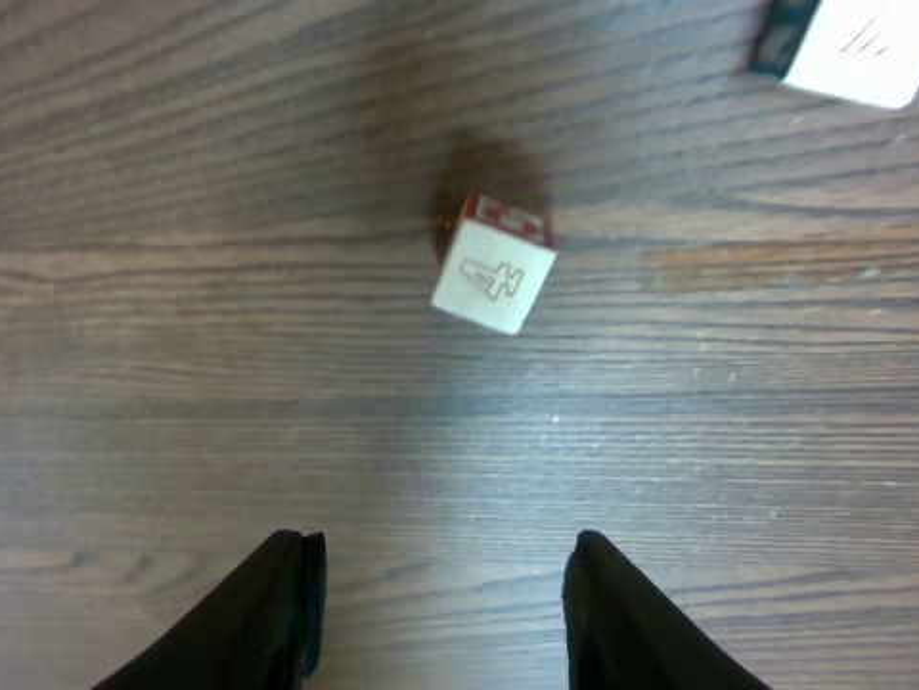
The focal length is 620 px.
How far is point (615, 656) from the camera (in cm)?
7.3
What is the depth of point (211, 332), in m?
0.243
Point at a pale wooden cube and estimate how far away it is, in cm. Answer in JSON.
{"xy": [504, 250], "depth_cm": 18.1}
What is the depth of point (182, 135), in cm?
20.9
